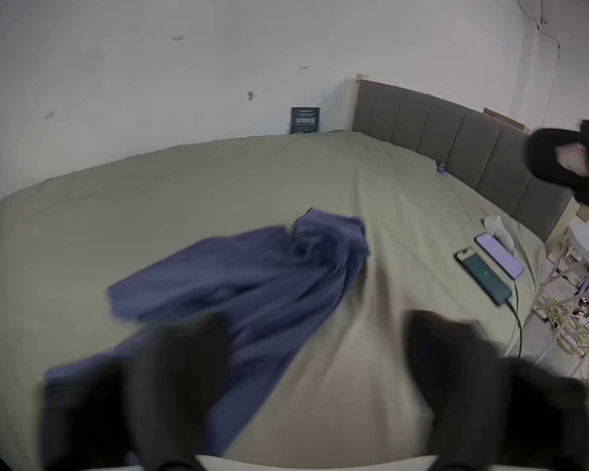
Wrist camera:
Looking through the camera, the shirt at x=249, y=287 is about 316 mm away.
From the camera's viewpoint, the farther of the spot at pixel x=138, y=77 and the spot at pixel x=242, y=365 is the spot at pixel x=138, y=77.
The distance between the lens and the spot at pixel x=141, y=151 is 811 mm.
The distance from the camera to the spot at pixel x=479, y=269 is 351 mm.
